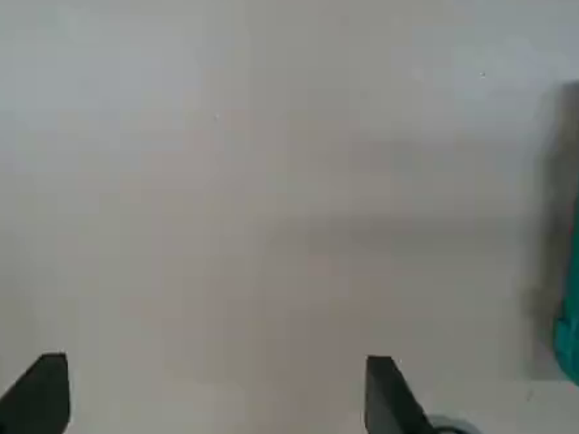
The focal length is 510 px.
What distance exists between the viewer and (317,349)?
0.624 metres

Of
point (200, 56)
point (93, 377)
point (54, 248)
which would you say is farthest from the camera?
point (93, 377)

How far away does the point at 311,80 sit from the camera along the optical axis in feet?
1.822

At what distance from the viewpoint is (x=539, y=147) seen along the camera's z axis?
0.585 m

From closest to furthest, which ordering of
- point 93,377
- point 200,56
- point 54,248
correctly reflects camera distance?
point 200,56, point 54,248, point 93,377

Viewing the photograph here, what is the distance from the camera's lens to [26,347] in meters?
0.602

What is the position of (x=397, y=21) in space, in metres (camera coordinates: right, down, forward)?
(0.115, -0.211, 0.548)

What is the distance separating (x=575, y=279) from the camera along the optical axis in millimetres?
594

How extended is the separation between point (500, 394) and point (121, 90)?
580mm

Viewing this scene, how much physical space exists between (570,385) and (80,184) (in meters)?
0.639

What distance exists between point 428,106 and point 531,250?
20.9 cm

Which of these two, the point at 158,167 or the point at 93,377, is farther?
the point at 93,377

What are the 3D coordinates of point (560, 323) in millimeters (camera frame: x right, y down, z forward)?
(312, 123, 615)

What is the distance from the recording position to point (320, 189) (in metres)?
0.581

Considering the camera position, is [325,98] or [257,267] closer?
[325,98]

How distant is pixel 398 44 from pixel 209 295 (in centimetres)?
35.6

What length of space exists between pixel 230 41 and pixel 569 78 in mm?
373

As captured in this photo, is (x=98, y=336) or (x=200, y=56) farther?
(x=98, y=336)

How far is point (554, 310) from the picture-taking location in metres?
0.629

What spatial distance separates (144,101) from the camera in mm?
548

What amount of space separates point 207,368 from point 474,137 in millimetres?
413

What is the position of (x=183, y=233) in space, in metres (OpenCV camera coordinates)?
(-0.125, 0.020, 0.584)

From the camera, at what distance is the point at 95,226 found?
575 mm
